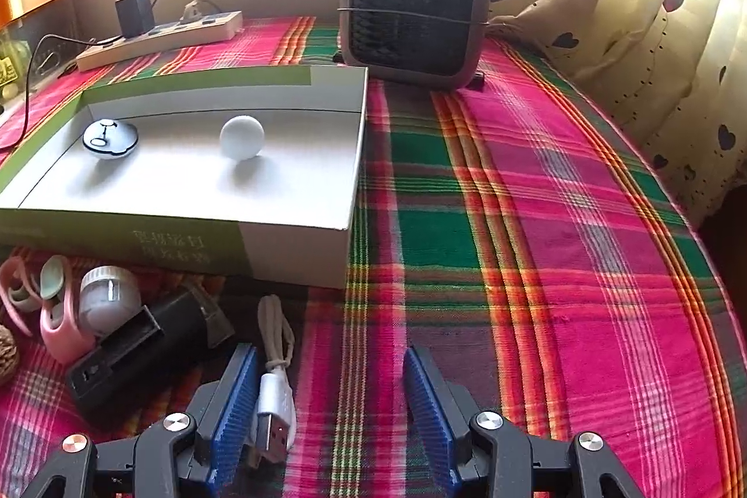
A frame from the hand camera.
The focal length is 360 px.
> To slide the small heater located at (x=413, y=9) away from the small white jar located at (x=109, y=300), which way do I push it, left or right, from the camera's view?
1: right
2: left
1: right
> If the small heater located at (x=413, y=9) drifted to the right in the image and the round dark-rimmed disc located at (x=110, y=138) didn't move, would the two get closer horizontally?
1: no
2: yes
1: no
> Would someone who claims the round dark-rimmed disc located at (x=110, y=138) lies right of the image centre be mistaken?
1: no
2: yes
2: yes
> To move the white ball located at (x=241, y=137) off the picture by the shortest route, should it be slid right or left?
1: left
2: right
1: left
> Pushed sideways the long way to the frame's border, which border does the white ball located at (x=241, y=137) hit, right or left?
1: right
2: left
1: right
